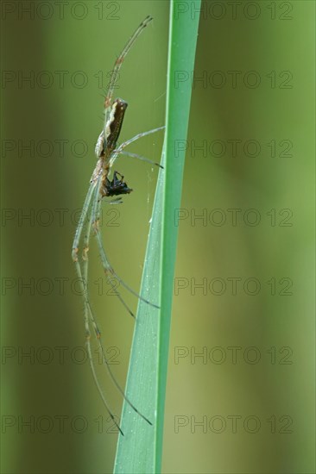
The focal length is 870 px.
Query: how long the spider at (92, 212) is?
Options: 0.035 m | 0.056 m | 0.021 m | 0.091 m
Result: 0.056 m
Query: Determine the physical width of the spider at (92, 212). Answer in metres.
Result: 0.013 m
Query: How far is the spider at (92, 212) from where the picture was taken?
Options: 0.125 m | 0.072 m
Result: 0.125 m
